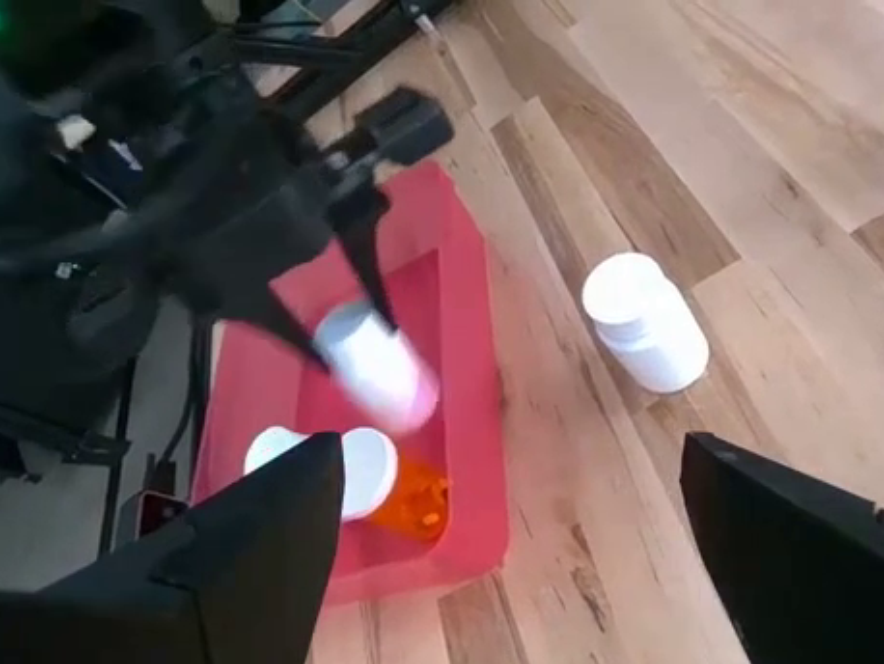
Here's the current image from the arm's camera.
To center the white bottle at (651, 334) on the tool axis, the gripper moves 7.0 cm right and 3.3 cm down.
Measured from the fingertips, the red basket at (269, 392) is 36.8 cm away.
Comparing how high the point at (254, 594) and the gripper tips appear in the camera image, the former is lower.
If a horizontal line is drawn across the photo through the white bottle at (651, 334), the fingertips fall below it.
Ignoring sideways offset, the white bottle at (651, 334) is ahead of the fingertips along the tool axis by 15.9 cm.
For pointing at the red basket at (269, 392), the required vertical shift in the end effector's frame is down.
